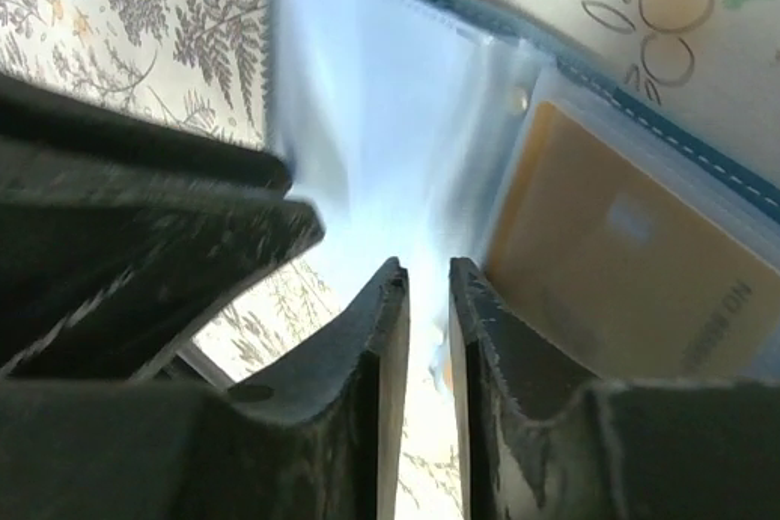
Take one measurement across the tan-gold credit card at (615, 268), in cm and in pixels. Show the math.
True size ≈ 5.3 cm
Edge pixels: (509, 190), (746, 366)
Apparent size = sqrt((746 - 509)^2 + (366 - 190)^2) = 295 px
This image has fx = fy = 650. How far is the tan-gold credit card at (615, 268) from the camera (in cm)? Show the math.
Depth = focal length * true size / apparent size = 650 * 5.3 / 295 = 11.7 cm
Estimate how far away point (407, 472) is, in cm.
21.7
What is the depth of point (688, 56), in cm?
11.1
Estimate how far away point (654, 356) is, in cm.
11.9
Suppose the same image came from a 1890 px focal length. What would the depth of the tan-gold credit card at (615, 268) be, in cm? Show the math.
Depth = focal length * true size / apparent size = 1890 * 5.3 / 295 = 34.0 cm
